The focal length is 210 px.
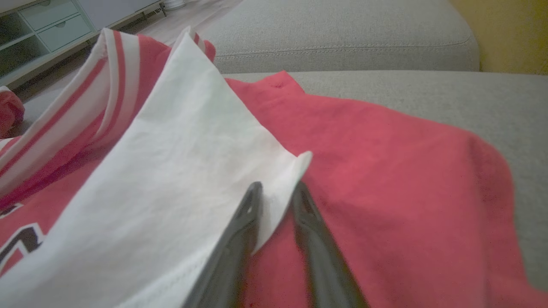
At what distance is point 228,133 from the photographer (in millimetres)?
106

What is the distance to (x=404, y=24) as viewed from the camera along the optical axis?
1.069ft

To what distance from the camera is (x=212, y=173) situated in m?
0.098

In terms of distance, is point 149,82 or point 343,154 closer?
point 343,154

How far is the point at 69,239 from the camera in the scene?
0.069 metres

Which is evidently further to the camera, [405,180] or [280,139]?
[280,139]

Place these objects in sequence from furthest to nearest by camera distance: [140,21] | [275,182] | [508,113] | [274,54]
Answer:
[140,21] → [274,54] → [508,113] → [275,182]

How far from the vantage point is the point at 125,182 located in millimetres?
87

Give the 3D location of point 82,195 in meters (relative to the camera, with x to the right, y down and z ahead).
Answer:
(-0.075, 0.010, 0.080)

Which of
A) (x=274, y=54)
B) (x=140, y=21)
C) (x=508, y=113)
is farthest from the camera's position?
(x=140, y=21)

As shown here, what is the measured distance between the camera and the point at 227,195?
94 mm

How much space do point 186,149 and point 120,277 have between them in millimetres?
57

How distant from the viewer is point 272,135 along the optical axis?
111 millimetres

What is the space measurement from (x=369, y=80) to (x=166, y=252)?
19.6 centimetres

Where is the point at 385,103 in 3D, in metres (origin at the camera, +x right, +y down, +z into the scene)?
(0.080, -0.048, 0.150)

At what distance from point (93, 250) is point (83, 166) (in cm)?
9.7

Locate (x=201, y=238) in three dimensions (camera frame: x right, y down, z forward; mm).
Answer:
(-29, 27, 83)

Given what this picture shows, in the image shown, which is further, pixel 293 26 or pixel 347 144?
pixel 293 26

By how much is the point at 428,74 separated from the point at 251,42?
1.013 feet

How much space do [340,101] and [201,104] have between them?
0.237ft

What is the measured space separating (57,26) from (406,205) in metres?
2.478

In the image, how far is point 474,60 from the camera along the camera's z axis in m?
0.313

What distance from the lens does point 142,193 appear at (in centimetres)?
8.7
